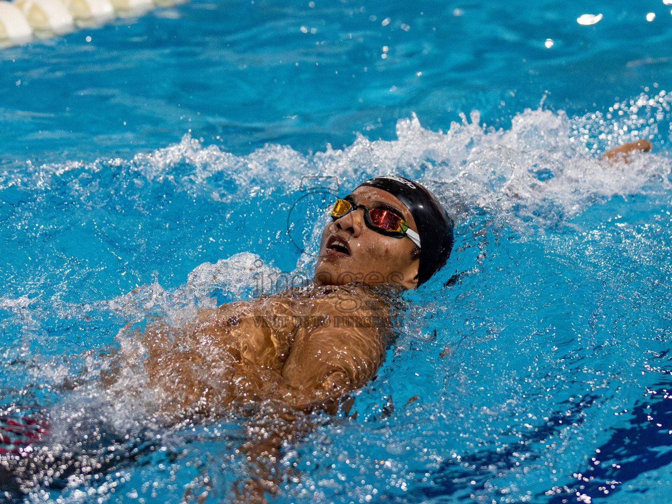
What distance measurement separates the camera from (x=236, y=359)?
15.6 feet

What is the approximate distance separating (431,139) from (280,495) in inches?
240

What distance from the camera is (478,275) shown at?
6.62m

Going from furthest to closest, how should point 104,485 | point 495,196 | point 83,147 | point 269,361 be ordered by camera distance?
1. point 83,147
2. point 495,196
3. point 269,361
4. point 104,485

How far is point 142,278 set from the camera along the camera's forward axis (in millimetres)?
6992

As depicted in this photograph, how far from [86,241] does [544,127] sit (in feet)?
16.0

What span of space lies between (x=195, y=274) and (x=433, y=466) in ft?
8.37

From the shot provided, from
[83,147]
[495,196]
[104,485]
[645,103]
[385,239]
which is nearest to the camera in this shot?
[104,485]

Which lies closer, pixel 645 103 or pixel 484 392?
pixel 484 392

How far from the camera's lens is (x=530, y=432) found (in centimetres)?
456

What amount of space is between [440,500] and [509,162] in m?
4.95

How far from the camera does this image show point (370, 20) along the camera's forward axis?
47.1ft

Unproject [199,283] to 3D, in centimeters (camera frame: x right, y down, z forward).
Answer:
(-76, 17, 610)

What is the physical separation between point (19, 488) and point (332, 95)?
28.7ft

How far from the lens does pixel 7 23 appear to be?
13.4 metres

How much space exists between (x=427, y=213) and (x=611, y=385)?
4.87 feet

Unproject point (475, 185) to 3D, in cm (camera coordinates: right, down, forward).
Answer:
(101, -49, 804)

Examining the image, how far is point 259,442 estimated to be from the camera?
13.1ft

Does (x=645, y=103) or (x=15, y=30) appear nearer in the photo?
(x=645, y=103)

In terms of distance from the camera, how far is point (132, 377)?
4.51 m

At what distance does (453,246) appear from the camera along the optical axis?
6.99 m

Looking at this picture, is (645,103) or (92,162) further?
(645,103)

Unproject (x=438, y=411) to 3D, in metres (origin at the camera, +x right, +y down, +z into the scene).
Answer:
(0.43, 0.67, 4.60)
